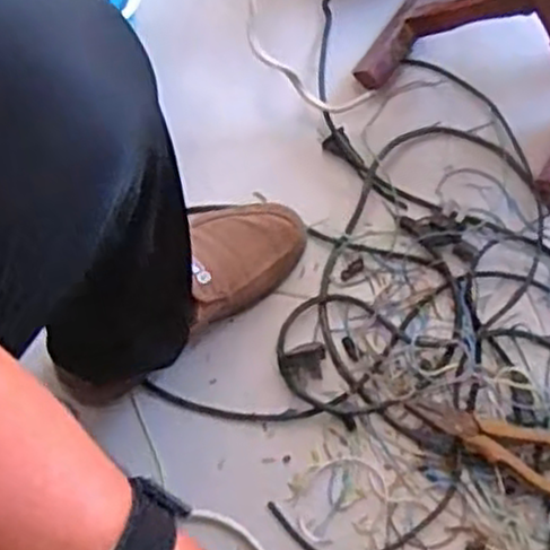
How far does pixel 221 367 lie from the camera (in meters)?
0.806

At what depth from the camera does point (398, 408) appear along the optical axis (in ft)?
2.553

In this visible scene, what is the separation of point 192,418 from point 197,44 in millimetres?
407

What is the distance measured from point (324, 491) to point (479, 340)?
0.193 metres

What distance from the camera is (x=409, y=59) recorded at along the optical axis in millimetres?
875

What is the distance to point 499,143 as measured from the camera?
867 mm

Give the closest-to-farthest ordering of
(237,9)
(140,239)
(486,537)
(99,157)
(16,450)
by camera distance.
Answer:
(16,450), (99,157), (140,239), (486,537), (237,9)

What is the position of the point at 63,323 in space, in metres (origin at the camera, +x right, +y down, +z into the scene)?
(-0.139, 0.031, 0.569)

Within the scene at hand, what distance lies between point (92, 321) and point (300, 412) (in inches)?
10.40

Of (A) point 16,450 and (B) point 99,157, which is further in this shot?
(B) point 99,157

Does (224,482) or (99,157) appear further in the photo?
(224,482)

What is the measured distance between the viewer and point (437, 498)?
759 millimetres

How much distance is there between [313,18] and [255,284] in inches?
12.55

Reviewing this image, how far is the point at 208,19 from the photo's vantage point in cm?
93.3

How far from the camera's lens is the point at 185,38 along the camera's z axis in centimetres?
92.2

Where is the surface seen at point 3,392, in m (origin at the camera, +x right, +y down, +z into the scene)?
(-0.092, 0.039, 0.297)

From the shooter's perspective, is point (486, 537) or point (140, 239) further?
point (486, 537)

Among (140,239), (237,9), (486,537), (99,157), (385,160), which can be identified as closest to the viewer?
(99,157)

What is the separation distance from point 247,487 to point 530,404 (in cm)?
26.0

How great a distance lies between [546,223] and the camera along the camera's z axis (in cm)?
81.7

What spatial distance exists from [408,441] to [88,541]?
51.6cm

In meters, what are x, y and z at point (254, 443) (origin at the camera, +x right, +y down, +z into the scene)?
(-0.018, 0.148, 0.783)

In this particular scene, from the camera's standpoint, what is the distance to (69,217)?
0.465 meters
